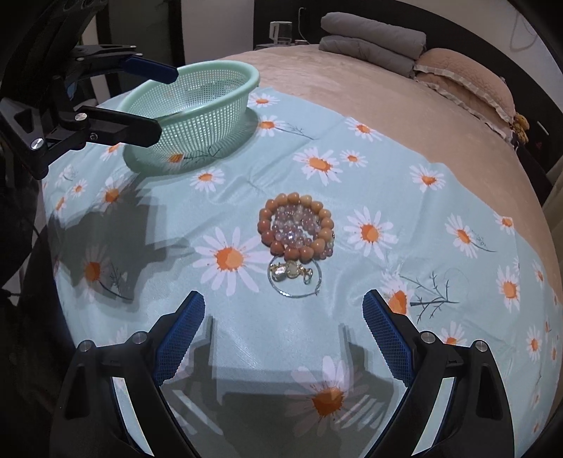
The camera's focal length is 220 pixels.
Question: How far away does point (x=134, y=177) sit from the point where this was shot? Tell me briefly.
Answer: I'd estimate 0.220 meters.

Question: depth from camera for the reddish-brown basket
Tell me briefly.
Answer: The camera can't see the reddish-brown basket from here.

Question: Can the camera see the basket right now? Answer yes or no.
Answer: yes

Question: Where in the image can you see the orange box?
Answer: No orange box in view, so I can't say.

